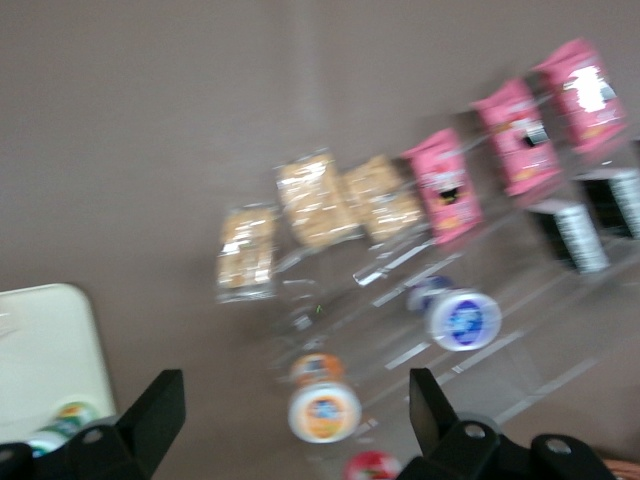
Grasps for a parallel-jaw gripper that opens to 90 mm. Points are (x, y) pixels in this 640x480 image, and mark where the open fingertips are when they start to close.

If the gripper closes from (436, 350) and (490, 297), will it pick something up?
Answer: Yes

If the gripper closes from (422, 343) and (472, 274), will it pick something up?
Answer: Yes

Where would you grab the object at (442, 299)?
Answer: [[427, 344], [475, 279]]

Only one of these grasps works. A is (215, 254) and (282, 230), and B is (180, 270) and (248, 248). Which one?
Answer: A

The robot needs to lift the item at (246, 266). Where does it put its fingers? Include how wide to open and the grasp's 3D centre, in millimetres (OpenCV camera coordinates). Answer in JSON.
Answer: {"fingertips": [[215, 246], [282, 254]], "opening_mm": 83, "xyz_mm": [-93, 12, 478]}

